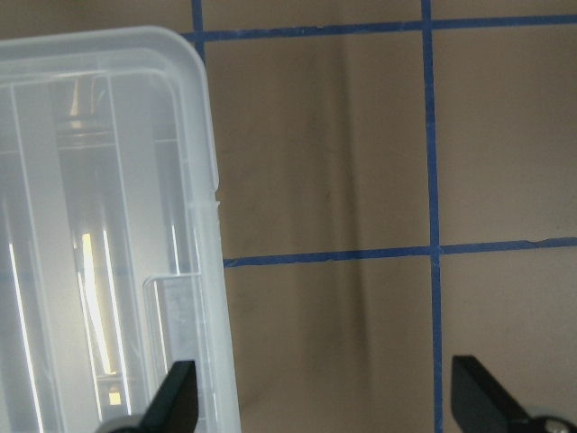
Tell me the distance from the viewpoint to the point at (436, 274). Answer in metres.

0.458

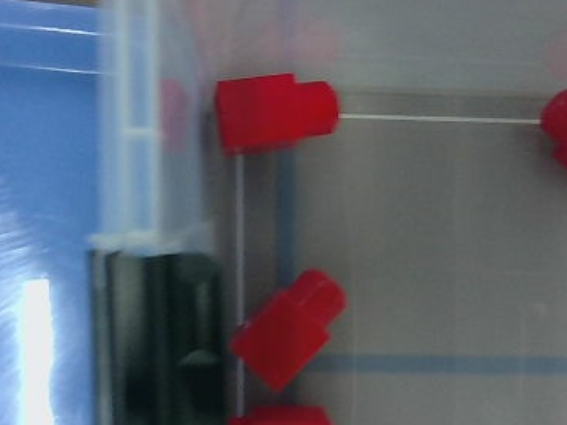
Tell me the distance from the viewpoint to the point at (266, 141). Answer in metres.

0.317

